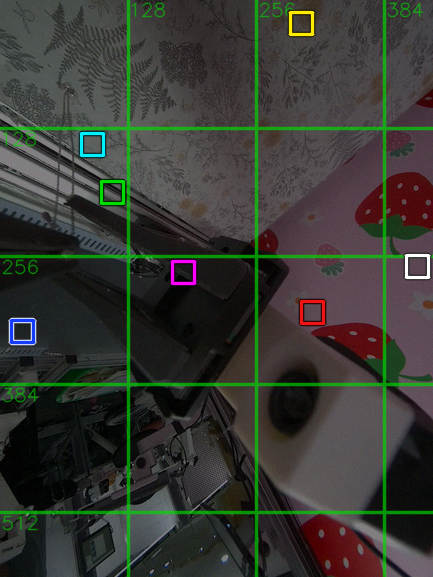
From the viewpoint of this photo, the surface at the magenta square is five inches away.
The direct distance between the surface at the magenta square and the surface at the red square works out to twenty-four inches.
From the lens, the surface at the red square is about twenty-seven inches away.
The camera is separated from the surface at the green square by fifteen inches.
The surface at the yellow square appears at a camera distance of thirteen inches.
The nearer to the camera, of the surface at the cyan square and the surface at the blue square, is the surface at the cyan square.
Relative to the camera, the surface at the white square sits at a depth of twenty-three inches.
